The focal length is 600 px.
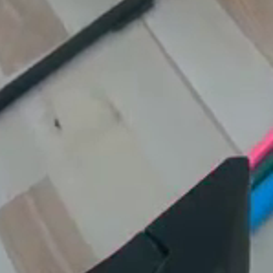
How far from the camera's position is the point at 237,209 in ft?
0.275

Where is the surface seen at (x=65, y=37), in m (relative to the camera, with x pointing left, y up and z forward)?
(0.043, 0.063, 0.389)

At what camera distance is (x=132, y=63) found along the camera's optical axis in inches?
14.45

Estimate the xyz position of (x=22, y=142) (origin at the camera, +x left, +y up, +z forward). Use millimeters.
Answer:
(64, -2, 369)

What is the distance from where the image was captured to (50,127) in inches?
14.44

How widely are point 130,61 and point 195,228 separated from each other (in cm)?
29.7

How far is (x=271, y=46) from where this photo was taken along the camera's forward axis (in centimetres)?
34.3

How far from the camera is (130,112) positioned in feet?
1.163

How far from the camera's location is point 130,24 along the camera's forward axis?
378 millimetres

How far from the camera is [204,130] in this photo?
0.337 metres

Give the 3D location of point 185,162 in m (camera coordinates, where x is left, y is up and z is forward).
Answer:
(-0.028, -0.014, 0.333)

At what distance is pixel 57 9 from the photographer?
1.308ft

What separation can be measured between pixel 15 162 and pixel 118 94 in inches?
2.74

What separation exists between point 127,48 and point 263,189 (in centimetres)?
12.8

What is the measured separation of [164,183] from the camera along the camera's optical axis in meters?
0.333
